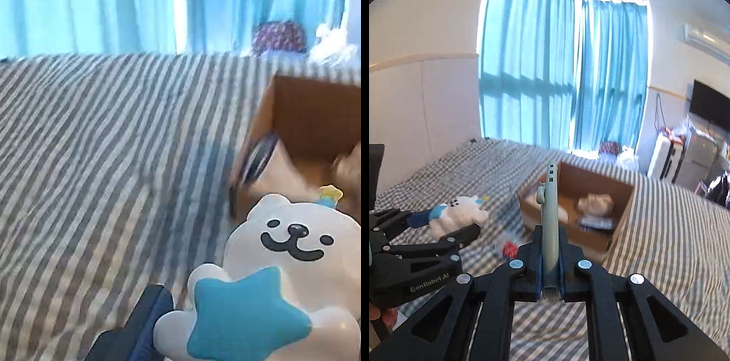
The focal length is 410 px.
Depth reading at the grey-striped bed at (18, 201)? 0.450 m
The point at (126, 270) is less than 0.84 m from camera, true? yes
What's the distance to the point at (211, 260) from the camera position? 0.378 m
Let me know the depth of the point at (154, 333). 0.097 m
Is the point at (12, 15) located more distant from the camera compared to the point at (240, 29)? no
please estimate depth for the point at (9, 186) 0.469 m
